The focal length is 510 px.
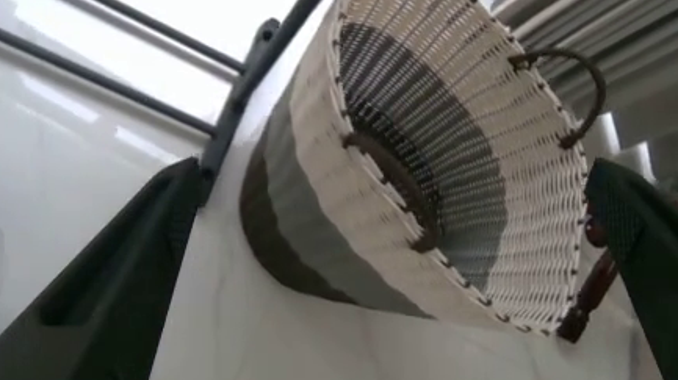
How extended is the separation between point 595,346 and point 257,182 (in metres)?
0.962

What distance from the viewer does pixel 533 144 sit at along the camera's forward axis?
762 millimetres

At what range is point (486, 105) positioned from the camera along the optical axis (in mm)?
786

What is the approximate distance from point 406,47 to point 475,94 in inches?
5.13

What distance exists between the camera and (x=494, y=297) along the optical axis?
723mm

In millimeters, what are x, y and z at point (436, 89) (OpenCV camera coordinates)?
(159, -164, 824)

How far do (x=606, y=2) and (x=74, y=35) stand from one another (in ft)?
3.456

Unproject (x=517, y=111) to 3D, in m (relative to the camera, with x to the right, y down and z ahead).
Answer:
(0.270, -0.119, 0.757)

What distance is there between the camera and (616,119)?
1368mm

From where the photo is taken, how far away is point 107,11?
0.861 metres

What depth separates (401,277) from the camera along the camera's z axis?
637 millimetres

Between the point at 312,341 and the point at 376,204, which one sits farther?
the point at 312,341

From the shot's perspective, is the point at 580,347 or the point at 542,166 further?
the point at 580,347

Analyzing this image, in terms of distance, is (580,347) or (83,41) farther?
(580,347)

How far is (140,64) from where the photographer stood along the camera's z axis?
870 millimetres

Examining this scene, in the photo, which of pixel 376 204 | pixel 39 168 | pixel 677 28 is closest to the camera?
pixel 376 204

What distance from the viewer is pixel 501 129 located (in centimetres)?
79.6

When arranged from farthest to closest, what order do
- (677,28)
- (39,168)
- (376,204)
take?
(677,28)
(39,168)
(376,204)

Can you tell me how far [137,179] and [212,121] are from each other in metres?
0.168

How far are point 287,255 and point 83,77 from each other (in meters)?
0.437

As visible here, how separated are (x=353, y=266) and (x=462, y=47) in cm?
36.0

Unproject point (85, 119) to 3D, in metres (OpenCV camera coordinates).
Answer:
(-0.405, -0.113, 0.817)

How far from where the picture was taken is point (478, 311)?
1.949 ft
